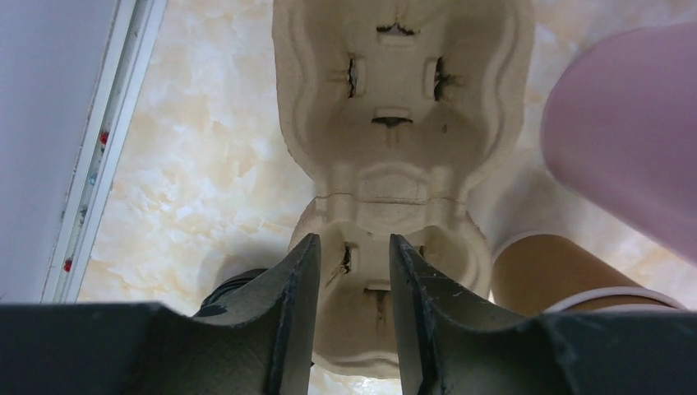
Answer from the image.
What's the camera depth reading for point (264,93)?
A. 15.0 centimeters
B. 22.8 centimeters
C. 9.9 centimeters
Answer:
B.
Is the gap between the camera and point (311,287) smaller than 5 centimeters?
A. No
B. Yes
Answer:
A.
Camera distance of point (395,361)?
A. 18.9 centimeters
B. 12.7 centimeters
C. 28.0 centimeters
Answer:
A.
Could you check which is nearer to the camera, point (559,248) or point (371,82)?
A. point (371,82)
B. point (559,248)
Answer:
A.
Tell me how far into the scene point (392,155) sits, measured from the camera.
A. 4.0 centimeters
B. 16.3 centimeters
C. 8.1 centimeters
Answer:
B.
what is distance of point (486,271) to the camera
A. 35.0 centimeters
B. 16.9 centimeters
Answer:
B.
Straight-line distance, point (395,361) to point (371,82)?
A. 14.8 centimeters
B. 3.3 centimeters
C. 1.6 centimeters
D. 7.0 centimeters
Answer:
A.
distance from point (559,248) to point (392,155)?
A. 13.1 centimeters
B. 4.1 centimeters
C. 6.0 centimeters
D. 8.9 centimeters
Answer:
A.
